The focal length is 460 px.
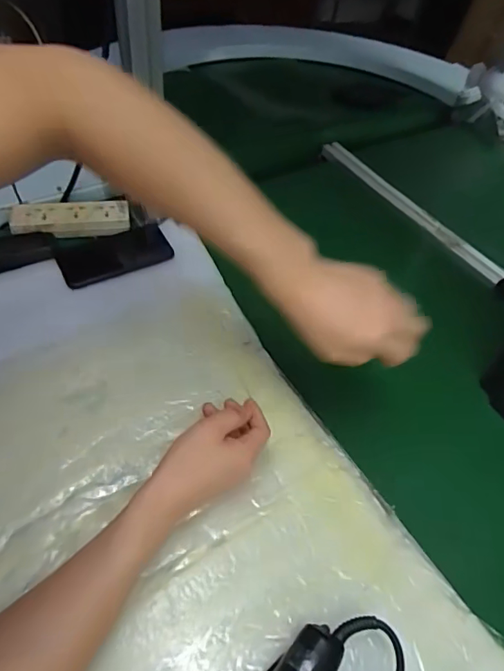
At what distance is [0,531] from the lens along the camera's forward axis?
45.0cm

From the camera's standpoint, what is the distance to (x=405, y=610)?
436 millimetres

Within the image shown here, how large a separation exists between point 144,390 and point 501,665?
0.429 meters

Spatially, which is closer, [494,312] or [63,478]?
[63,478]

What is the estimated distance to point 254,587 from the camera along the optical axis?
17.43 inches

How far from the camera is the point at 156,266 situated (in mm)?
674

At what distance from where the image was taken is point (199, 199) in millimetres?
352

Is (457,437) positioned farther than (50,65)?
Yes

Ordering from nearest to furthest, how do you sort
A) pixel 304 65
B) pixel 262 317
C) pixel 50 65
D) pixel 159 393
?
pixel 50 65, pixel 159 393, pixel 262 317, pixel 304 65

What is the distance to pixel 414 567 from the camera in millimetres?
461

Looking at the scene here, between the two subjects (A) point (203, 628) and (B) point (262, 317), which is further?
(B) point (262, 317)

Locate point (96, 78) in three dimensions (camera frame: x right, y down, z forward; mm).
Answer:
(-106, -177, 306)

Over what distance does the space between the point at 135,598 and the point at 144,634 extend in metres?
0.028

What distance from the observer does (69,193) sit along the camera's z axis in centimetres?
73.7

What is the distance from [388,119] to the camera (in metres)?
1.140

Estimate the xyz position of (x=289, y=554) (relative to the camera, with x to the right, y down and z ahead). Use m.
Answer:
(0.037, 0.211, 0.461)

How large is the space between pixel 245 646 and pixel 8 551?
231 mm

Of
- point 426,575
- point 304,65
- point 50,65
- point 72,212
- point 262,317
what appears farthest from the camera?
point 304,65

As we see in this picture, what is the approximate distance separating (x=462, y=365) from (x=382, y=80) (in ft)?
3.004

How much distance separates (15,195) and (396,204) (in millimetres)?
661

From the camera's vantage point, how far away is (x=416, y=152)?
1034 millimetres

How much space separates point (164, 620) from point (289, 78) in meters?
1.294

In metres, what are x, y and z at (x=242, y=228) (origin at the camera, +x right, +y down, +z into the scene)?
(-0.008, -0.086, 0.363)
